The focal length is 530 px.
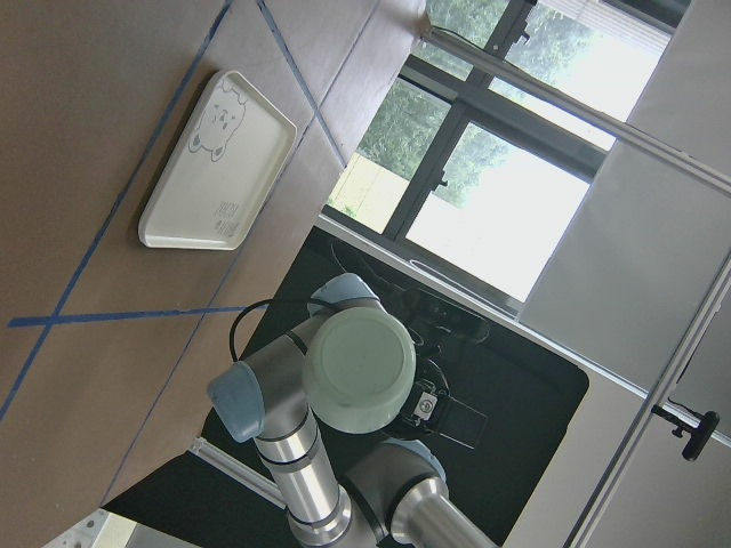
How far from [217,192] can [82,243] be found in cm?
22.9

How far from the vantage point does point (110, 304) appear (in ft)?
1.903

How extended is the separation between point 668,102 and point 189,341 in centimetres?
183.2

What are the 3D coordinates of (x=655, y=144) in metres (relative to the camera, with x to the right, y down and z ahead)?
(0.700, -0.322, 1.285)

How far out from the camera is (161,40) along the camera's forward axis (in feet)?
1.476

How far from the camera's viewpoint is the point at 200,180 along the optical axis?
628 millimetres

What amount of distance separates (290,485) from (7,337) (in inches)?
11.59

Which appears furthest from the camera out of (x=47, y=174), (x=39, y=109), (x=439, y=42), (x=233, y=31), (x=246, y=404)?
(x=439, y=42)

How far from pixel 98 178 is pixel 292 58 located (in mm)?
335

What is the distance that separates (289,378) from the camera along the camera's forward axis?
503 mm

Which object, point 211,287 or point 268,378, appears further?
point 211,287

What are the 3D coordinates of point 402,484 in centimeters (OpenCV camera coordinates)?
(4.3, 24.4, 62.3)

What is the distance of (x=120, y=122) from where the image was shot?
453 millimetres

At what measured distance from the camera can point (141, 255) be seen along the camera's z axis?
23.36 inches

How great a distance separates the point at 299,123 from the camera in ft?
2.705

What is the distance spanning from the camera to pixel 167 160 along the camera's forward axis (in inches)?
21.60

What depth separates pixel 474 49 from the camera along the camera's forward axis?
125.2 cm

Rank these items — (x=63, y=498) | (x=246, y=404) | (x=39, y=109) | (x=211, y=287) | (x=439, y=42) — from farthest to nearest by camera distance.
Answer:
(x=439, y=42)
(x=211, y=287)
(x=63, y=498)
(x=246, y=404)
(x=39, y=109)

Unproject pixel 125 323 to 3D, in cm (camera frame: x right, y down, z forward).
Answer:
(-28.8, 5.6, 63.5)

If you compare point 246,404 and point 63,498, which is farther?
point 63,498

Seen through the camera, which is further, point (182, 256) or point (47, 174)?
point (182, 256)

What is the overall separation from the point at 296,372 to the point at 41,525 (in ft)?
1.396

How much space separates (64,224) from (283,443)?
0.279 metres
